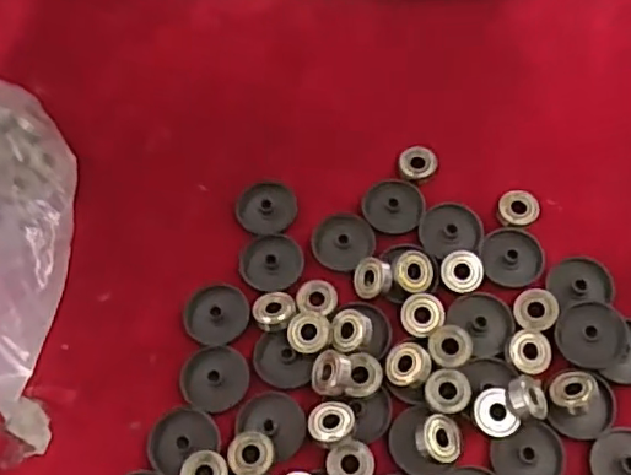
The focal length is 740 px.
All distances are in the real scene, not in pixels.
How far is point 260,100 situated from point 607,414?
10.14 inches

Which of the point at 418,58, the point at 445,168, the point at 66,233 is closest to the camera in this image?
the point at 66,233

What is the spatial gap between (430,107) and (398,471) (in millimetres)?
213

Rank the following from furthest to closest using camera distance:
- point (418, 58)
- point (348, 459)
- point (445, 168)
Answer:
point (418, 58), point (445, 168), point (348, 459)

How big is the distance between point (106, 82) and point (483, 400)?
29.7cm

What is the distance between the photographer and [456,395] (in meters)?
0.343

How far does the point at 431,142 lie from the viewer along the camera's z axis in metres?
0.421

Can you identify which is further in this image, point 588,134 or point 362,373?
point 588,134

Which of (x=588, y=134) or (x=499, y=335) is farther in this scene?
(x=588, y=134)

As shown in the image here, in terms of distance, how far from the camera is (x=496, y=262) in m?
0.380

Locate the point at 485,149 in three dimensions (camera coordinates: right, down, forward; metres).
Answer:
(0.097, -0.050, 0.417)

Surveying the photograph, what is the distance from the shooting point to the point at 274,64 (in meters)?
0.457

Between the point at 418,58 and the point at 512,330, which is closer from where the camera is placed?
the point at 512,330

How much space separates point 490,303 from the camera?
0.369 meters

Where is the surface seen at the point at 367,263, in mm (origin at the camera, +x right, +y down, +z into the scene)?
(27, 13, 380)

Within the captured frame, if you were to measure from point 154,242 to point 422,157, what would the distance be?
0.511 feet

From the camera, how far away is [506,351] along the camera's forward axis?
0.358 metres

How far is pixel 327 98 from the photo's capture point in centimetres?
44.0

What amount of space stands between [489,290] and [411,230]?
52 millimetres

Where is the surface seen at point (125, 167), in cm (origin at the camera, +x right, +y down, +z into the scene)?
(-11.0, -4.0, 42.7)

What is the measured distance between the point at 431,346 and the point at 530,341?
0.160ft

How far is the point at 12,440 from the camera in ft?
1.169

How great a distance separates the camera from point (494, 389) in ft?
1.133
